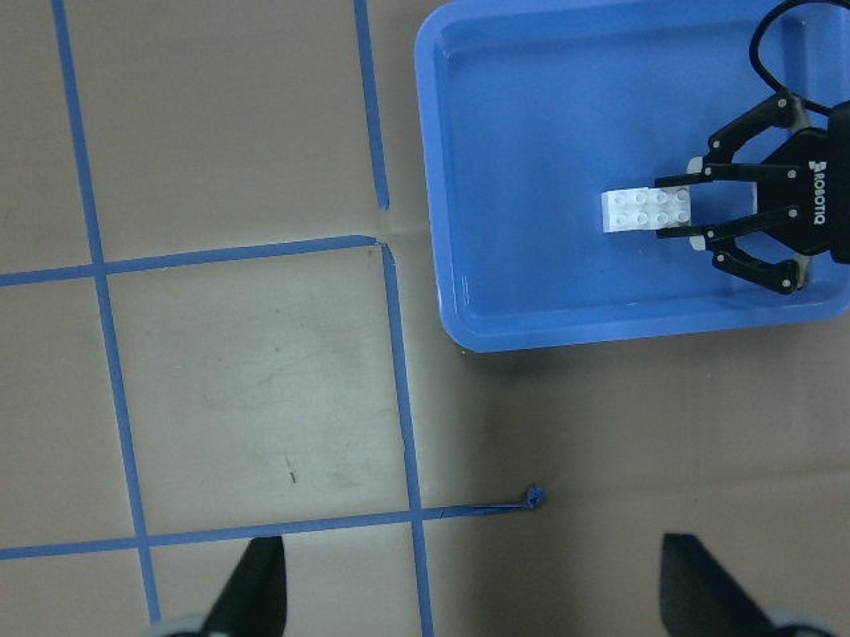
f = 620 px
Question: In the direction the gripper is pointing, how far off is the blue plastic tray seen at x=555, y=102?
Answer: ~0.359 metres.

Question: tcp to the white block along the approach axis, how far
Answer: ~0.340 metres.

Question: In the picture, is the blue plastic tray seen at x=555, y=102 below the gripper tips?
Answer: No.

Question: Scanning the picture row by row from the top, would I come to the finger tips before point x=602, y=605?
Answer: Yes.

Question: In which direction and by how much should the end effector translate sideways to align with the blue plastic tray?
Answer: Right 0.087 metres.

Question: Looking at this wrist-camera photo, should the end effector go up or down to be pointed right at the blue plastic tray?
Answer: Up.

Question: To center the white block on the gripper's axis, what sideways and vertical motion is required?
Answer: Right 0.148 metres and up 0.108 metres.

